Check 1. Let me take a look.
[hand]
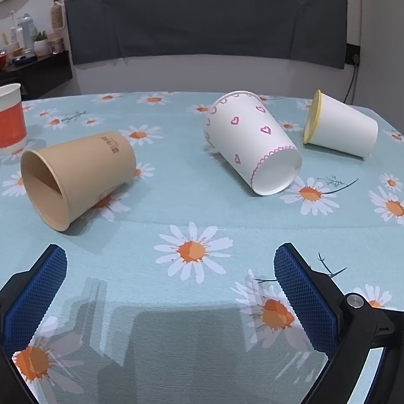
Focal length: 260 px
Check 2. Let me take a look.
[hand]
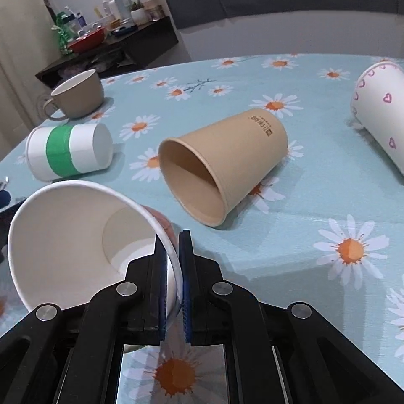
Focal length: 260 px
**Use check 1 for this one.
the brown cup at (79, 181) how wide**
About 0.057 meters.

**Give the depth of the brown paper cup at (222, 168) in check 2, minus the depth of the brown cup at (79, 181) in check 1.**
-0.028 meters.

